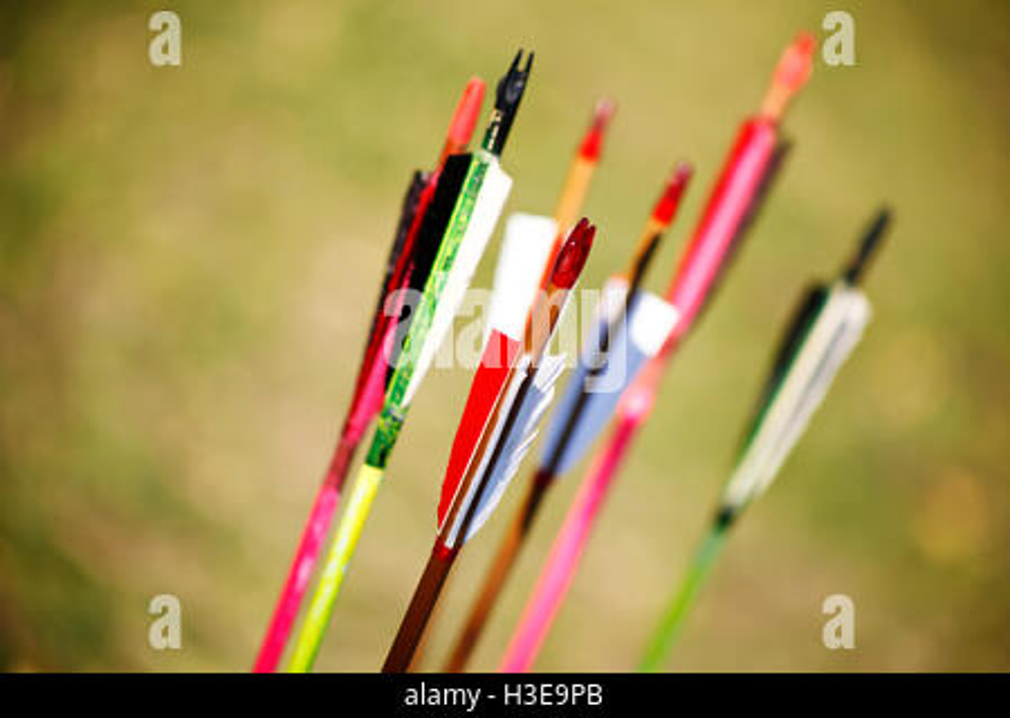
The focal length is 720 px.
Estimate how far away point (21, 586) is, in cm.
33.7
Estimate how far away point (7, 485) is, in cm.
34.0
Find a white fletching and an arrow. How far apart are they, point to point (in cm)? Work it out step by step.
White fletching: at (800, 391), depth ~ 27.6 cm
Arrow: at (685, 304), depth ~ 25.9 cm
Gap in the image plane ~ 5.8 cm
Depth gap = 27.6 - 25.9 = 1.7 cm
Total distance = sqrt(gap in the image plane**2 + depth gap**2) = sqrt(5.8**2 + 1.7**2) = 6.0 cm
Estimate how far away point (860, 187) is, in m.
0.32
